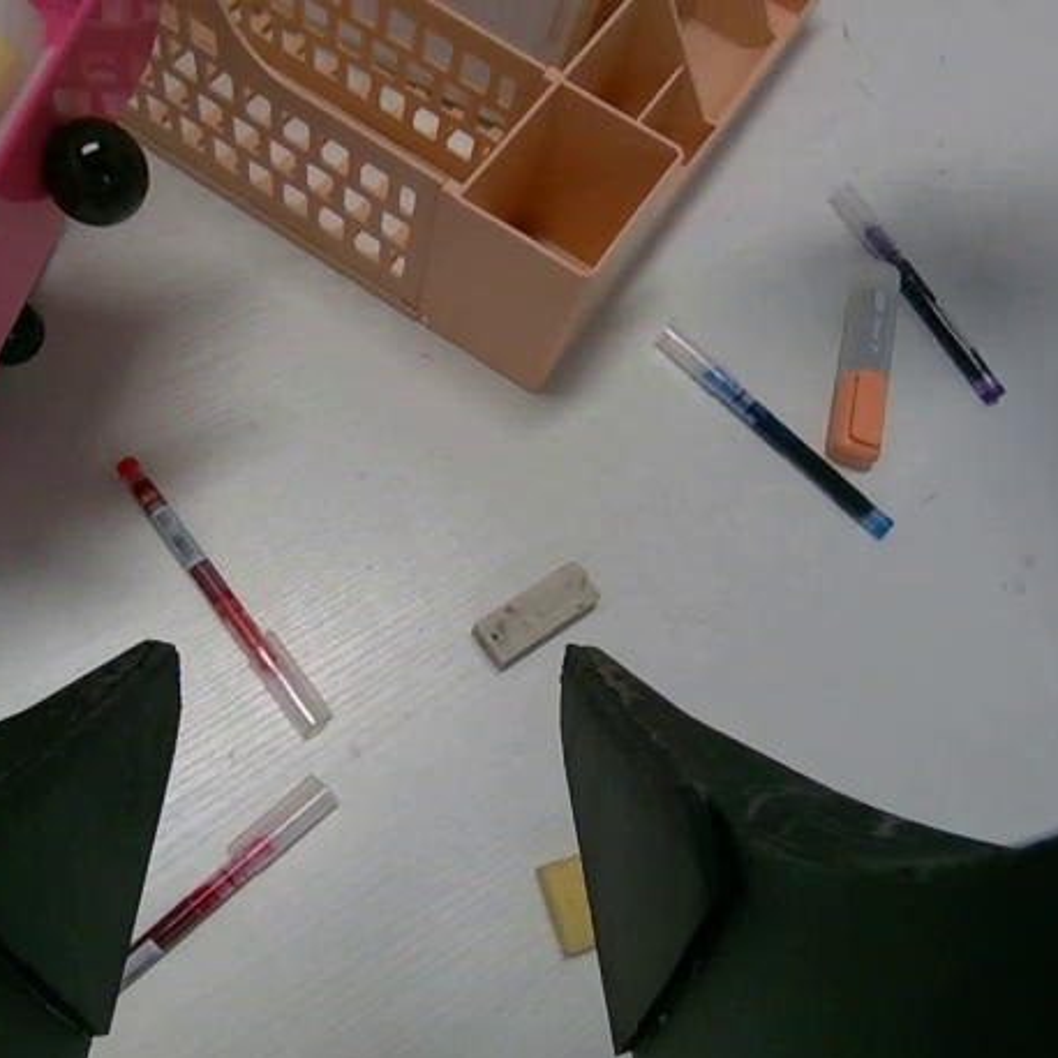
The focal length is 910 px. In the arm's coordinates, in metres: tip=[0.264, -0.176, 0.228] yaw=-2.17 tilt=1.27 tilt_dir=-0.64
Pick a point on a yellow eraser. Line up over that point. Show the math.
Yellow eraser: pixel (562, 878)
Spot straight below the gripper: (316, 817)
Error right in the picture ≈ 0.094 m
Error up in the picture ≈ -0.023 m
Picture right, in the arm's axes = (cos(yaw), sin(yaw)) = (cos(-2.17), sin(-2.17)) = (-0.564, -0.826)
Picture up, in the arm's axes = (-sin(yaw), cos(yaw)) = (0.826, -0.564)
Move = error right · picture right + error up · picture up = 0.094 · (-0.564, -0.826) + (-0.023) · (0.826, -0.564) = (-0.072, -0.065) m
Goal = tip + move = (0.264, -0.176) + (-0.072, -0.065) = (0.192, -0.241) m
Distance to move = √((-0.072)² + (-0.065)²) = 0.097 m
Lined up before the move (within 0.02 m)? 0.097 ≥ 0.02, so no
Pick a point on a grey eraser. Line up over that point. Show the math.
Grey eraser: pixel (567, 594)
Spot straight below the gripper: (316, 817)
Error right in the picture ≈ 0.103 m
Error up in the picture ≈ 0.092 m
Picture right, in the arm's axes = (cos(yaw), sin(yaw)) = (cos(-2.17), sin(-2.17)) = (-0.564, -0.826)
Picture up, in the arm's axes = (-sin(yaw), cos(yaw)) = (0.826, -0.564)
Move = error right · picture right + error up · picture up = 0.103 · (-0.564, -0.826) + 0.092 · (0.826, -0.564) = (0.018, -0.137) m
Goal = tip + move = (0.264, -0.176) + (0.018, -0.137) = (0.282, -0.313) m
Distance to move = √(0.018² + (-0.137)²) = 0.138 m
Lined up before the move (within 0.02 m)? 0.138 ≥ 0.02, so no
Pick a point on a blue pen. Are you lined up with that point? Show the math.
Blue pen: pixel (696, 363)
Spot straight below the gripper: (316, 817)
Error right in the picture ≈ 0.177 m
Error up in the picture ≈ 0.216 m
Picture right, in the arm's axes = (cos(yaw), sin(yaw)) = (cos(-2.17), sin(-2.17)) = (-0.564, -0.826)
Picture up, in the arm's axes = (-sin(yaw), cos(yaw)) = (0.826, -0.564)
Move = error right · picture right + error up · picture up = 0.177 · (-0.564, -0.826) + 0.216 · (0.826, -0.564) = (0.079, -0.268) m
Goal = tip + move = (0.264, -0.176) + (0.079, -0.268) = (0.343, -0.444) m
Distance to move = √(0.079² + (-0.268)²) = 0.279 m
Lined up (within 0.02 m)? 0.279 ≥ 0.02, so no
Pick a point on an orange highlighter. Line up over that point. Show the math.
Orange highlighter: pixel (860, 405)
Spot straight below the gripper: (316, 817)
Error right in the picture ≈ 0.249 m
Error up in the picture ≈ 0.190 m
Picture right, in the arm's axes = (cos(yaw), sin(yaw)) = (cos(-2.17), sin(-2.17)) = (-0.564, -0.826)
Picture up, in the arm's axes = (-sin(yaw), cos(yaw)) = (0.826, -0.564)
Move = error right · picture right + error up · picture up = 0.249 · (-0.564, -0.826) + 0.190 · (0.826, -0.564) = (0.017, -0.313) m
Goal = tip + move = (0.264, -0.176) + (0.017, -0.313) = (0.281, -0.489) m
Distance to move = √(0.017² + (-0.313)²) = 0.313 m
Lined up before the move (within 0.02 m)? 0.313 ≥ 0.02, so no
